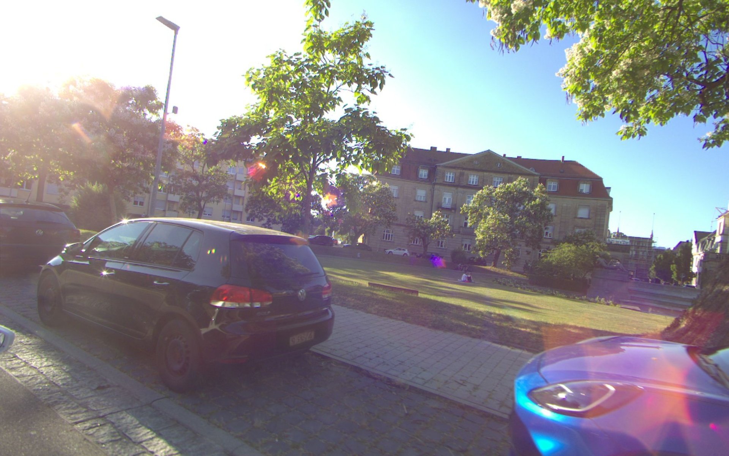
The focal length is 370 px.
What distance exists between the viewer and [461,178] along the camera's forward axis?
70983 mm

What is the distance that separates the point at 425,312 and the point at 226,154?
21.1 feet

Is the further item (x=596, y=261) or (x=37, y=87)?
(x=596, y=261)

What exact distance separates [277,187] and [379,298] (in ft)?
19.2

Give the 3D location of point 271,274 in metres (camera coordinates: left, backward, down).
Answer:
(0.87, -3.45, 0.33)

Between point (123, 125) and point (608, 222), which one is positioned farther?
point (608, 222)

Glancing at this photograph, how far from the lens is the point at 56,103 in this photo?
39.2 feet

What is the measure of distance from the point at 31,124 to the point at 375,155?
11.2 meters

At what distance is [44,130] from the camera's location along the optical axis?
1233cm

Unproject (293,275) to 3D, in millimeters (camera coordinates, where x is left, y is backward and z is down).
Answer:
(692, -3583, 343)

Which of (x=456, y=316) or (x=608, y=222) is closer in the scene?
(x=456, y=316)

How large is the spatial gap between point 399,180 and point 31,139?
6232cm

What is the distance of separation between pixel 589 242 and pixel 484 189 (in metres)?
15.6

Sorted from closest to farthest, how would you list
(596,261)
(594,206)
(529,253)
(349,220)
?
(596,261) → (349,220) → (529,253) → (594,206)

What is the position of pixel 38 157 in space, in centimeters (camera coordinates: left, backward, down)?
(1327, -1518, -316)

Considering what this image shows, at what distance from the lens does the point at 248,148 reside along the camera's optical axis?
10.7 meters

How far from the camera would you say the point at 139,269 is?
11.7 ft

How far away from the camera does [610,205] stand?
68.2m

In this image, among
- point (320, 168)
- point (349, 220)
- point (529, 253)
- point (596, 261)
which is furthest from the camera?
point (529, 253)

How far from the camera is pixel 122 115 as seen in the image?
12792 millimetres

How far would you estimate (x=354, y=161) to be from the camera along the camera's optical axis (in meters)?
12.5

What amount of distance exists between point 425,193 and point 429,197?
109 centimetres

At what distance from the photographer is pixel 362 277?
965 inches
